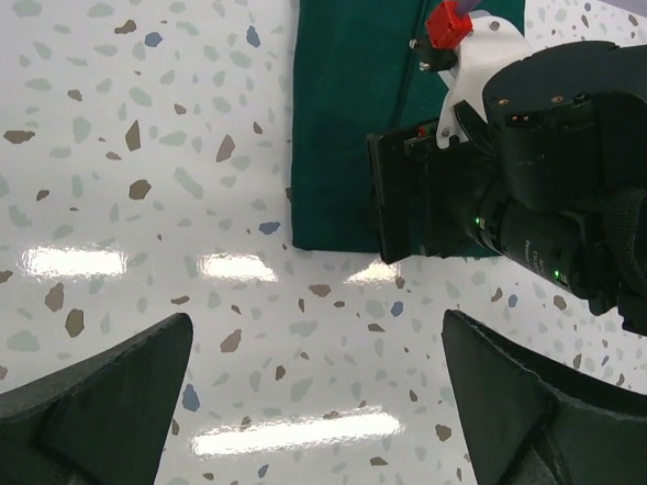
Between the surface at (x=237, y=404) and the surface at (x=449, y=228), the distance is 21.9 cm.
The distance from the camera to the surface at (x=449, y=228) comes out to 29.3 cm.
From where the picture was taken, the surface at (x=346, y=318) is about 39.2 cm away.
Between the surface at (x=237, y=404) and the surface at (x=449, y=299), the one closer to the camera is the surface at (x=237, y=404).
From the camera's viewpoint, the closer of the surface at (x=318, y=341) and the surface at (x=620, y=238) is the surface at (x=620, y=238).
